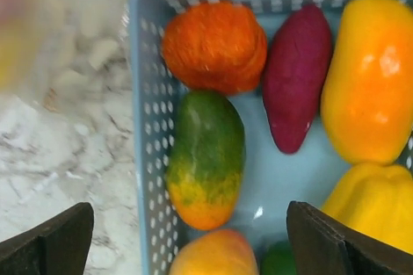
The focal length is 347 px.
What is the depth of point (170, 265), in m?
0.31
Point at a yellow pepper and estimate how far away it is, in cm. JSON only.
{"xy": [380, 204], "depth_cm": 22.7}
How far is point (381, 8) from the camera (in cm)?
22.5
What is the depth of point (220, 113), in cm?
26.4
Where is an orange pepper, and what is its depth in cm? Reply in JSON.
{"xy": [375, 76], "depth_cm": 22.8}
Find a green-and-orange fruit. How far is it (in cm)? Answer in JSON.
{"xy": [204, 155], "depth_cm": 26.3}
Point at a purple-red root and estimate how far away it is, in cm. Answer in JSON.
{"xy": [296, 76], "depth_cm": 24.9}
